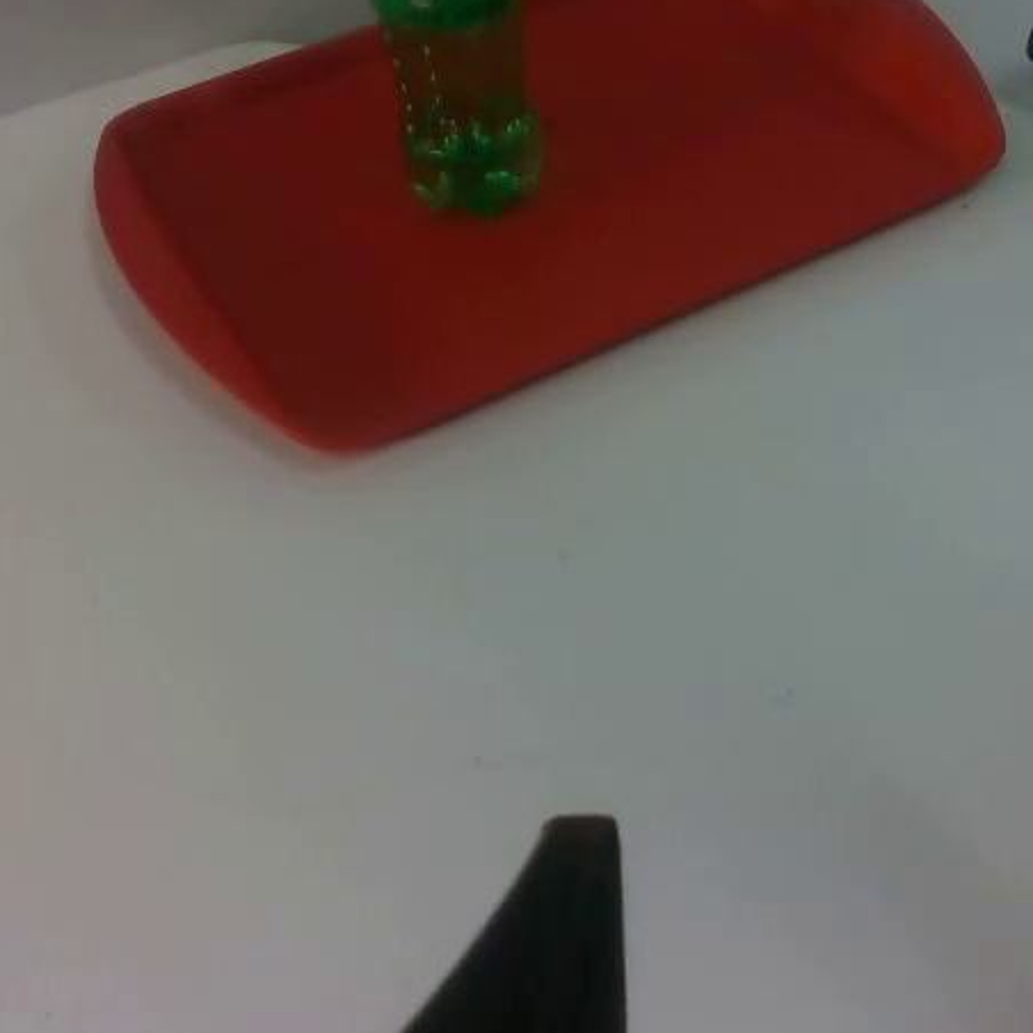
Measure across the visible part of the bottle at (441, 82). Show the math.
Physical span ~ 5.2 cm
Opposite edges: (397, 88), (524, 73)
Span in pixels = sqrt((524 - 397)**2 + (88 - 73)**2) = 128 px
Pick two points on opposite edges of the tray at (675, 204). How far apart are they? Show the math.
Physical span ~ 37.8 cm
Opposite edges: (155, 316), (933, 15)
Span in pixels = sqrt((933 - 155)**2 + (316 - 15)**2) = 834 px
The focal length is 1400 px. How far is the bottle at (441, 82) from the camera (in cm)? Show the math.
Distance from the camera = focal length * physical span / span in pixels = 1400 * 5.2 / 128 = 56.9 cm
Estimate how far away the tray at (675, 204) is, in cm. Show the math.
Distance from the camera = focal length * physical span / span in pixels = 1400 * 37.8 / 834 = 63.5 cm
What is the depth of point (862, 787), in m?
0.43
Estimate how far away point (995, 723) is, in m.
0.45
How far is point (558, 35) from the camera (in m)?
0.71
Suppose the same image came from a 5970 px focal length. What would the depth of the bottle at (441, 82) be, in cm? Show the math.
Distance from the camera = focal length * physical span / span in pixels = 5970 * 5.2 / 128 = 242.5 cm
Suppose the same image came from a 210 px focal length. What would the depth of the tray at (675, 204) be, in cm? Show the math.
Distance from the camera = focal length * physical span / span in pixels = 210 * 37.8 / 834 = 9.5 cm
